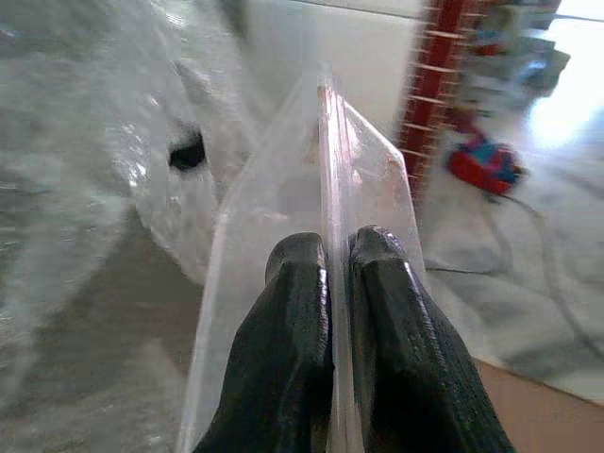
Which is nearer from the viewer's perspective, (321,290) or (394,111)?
(321,290)

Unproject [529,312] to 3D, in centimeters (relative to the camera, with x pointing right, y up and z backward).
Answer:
(60.4, -24.0, -100.4)

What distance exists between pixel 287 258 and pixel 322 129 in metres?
0.063

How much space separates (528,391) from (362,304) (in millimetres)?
1017

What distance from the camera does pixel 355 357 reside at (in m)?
0.073

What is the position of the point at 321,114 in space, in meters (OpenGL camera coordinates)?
(0.007, 0.037, -0.133)

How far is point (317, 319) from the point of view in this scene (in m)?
0.064

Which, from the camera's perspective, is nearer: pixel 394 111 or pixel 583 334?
pixel 394 111

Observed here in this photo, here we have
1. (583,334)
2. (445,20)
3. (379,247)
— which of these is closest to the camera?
(379,247)

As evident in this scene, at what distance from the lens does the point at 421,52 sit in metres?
0.559

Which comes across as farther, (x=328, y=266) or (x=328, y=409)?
(x=328, y=266)

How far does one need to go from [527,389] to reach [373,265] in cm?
101.8

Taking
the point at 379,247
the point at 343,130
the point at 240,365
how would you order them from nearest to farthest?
the point at 240,365 → the point at 379,247 → the point at 343,130

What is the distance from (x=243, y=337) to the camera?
6.5 centimetres

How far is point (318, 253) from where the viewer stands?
81 mm

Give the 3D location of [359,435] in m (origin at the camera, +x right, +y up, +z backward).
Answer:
(0.011, -0.039, -0.070)

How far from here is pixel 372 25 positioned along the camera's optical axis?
1.868 feet

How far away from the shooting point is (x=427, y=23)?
0.533 m

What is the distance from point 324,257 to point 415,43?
0.572m

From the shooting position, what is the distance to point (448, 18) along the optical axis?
0.517 metres

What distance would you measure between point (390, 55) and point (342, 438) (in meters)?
0.606

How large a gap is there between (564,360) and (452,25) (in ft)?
2.740

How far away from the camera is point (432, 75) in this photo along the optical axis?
56.9 centimetres
